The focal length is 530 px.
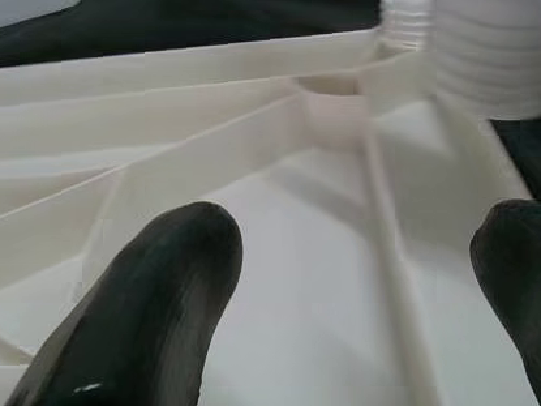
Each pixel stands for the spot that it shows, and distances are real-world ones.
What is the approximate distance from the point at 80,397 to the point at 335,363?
114mm

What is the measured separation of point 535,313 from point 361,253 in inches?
4.74

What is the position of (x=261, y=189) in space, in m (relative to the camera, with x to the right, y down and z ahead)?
(-0.004, -0.006, 0.238)

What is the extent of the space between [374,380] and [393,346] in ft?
0.044

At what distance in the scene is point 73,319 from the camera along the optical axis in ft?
0.221

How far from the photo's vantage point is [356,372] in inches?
6.16

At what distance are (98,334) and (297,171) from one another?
18.6cm

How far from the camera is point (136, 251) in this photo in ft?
0.258

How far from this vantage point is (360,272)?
189 millimetres

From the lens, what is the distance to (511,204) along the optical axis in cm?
9.2

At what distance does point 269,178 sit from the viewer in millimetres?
242

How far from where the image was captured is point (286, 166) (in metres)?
0.247

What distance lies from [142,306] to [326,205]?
160 mm

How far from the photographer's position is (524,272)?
80mm

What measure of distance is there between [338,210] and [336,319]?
0.056m

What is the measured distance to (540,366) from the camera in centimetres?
7.5

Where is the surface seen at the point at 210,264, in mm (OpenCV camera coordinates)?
(-10, 10, 87)

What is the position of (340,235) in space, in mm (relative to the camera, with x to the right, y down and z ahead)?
(28, 13, 206)
